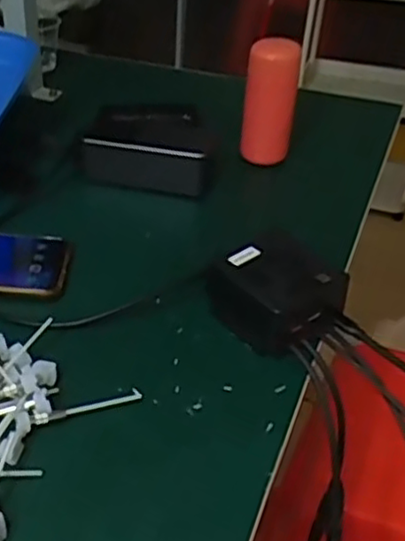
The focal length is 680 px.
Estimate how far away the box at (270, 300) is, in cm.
50.8
